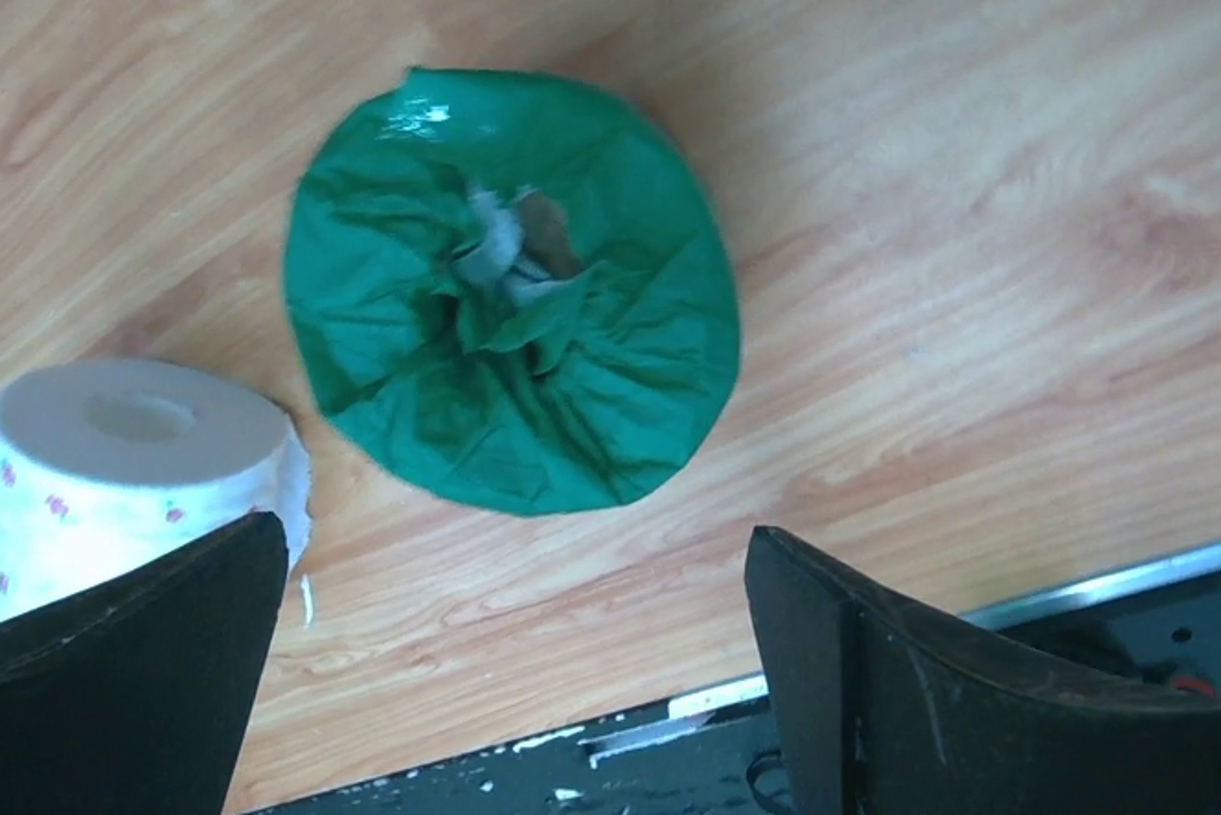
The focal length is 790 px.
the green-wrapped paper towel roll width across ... 4.4 in.
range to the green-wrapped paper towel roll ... 7.5 in.
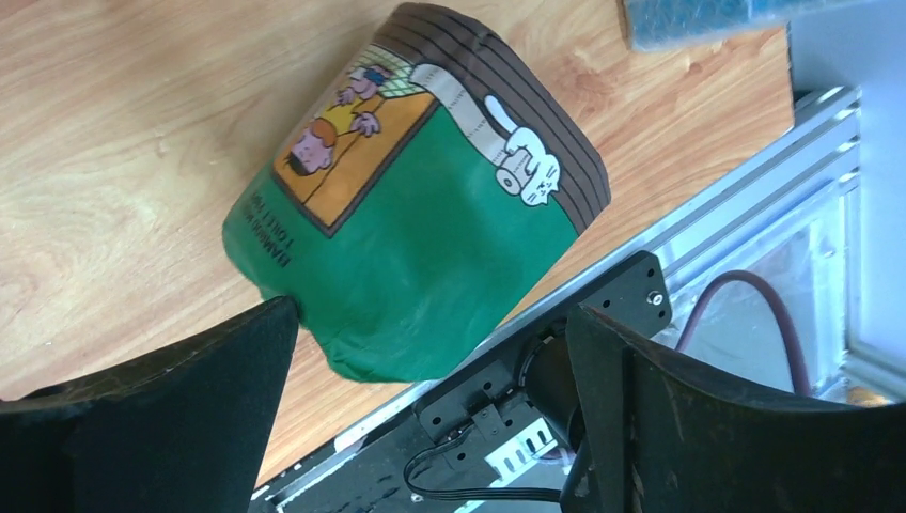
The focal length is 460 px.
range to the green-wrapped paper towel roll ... 5.6 in.
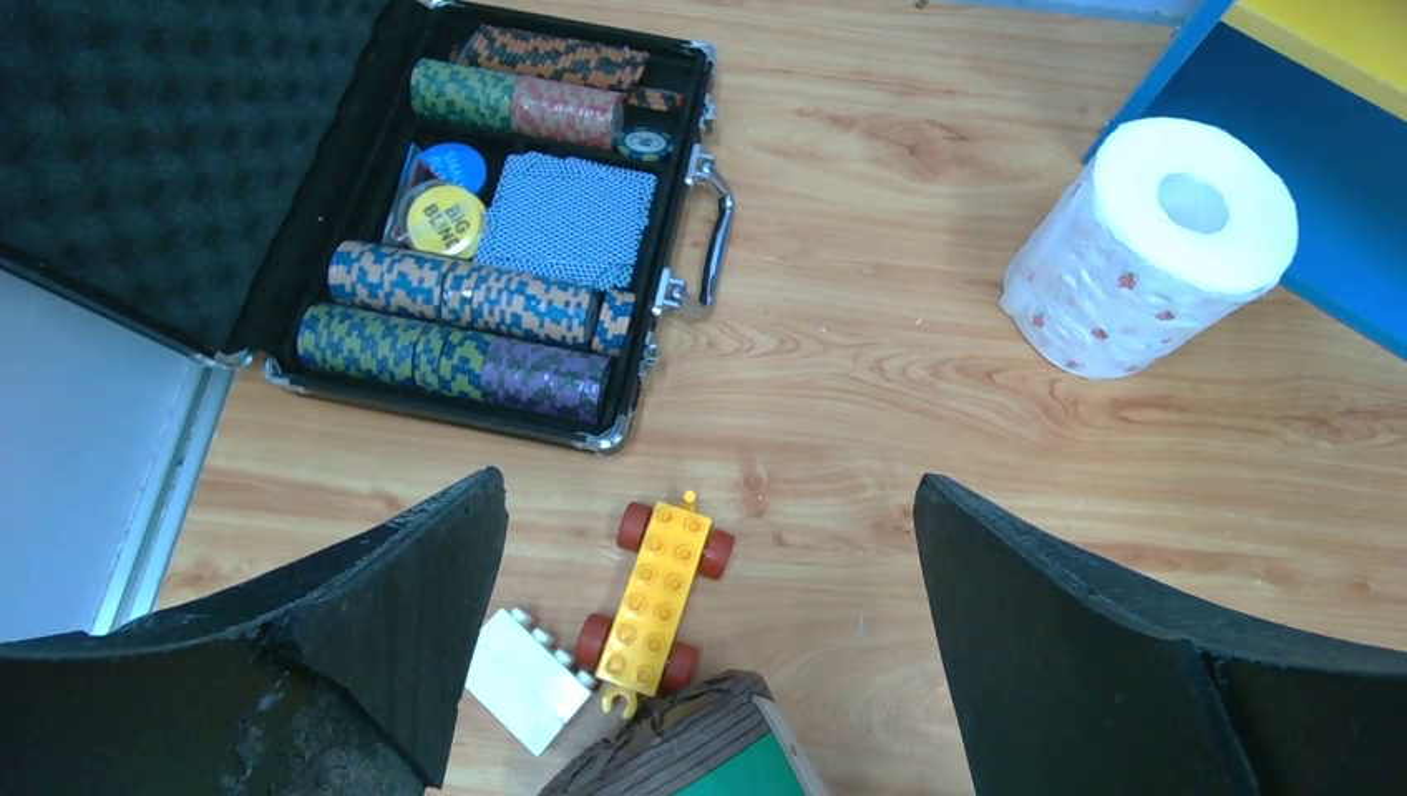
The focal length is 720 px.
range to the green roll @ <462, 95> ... 18.2 in.
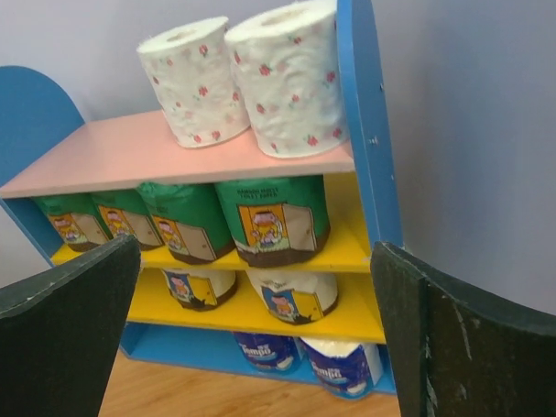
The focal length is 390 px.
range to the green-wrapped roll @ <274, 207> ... 15.6 in.
